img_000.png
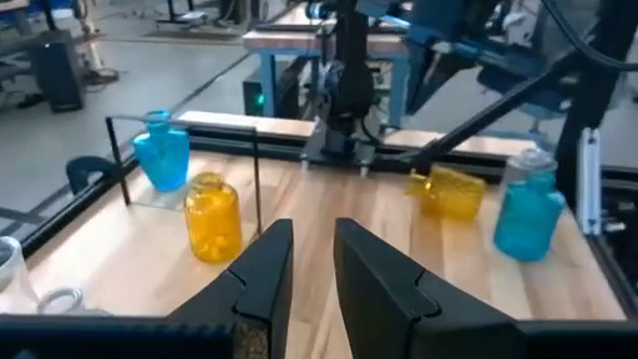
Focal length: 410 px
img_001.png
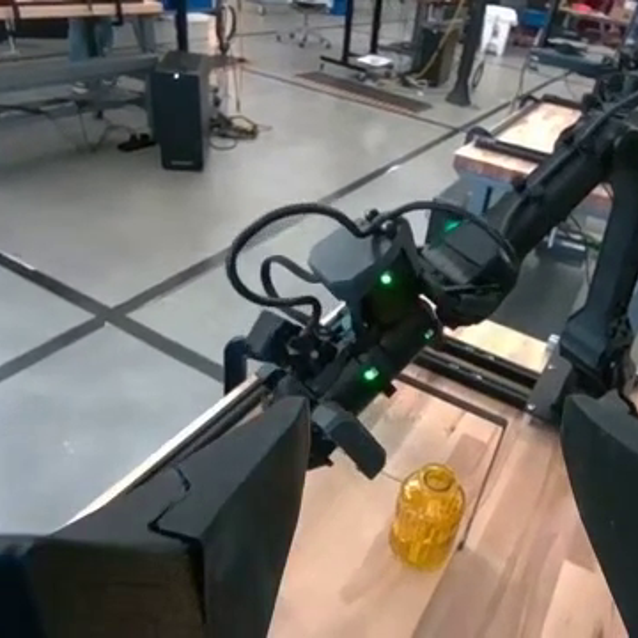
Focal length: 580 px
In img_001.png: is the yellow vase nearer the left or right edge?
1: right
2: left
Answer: 1
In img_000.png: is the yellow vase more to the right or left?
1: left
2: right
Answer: 1
